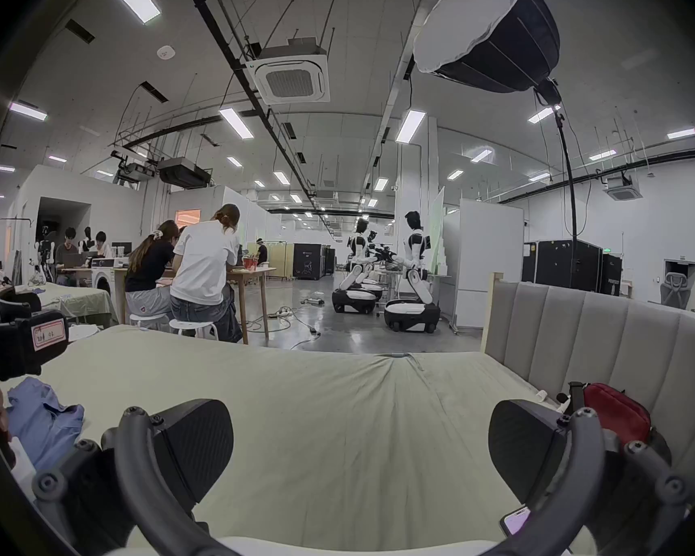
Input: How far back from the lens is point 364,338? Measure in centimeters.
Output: approximately 248.9 cm
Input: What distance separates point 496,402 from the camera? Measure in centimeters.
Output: approximately 51.2 cm
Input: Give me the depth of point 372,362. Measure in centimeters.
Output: approximately 84.2 cm
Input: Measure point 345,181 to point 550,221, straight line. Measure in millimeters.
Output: approximately 6926 mm
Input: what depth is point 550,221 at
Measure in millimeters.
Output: approximately 4797 mm
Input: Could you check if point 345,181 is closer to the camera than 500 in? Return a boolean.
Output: true
